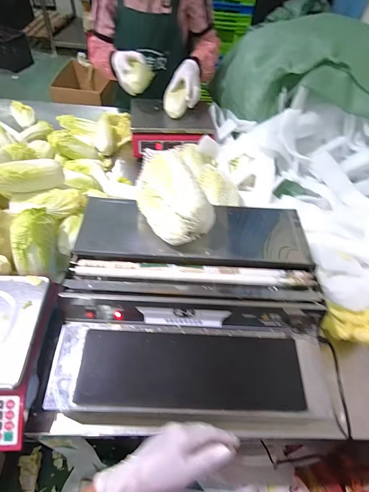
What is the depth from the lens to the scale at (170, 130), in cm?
99.1
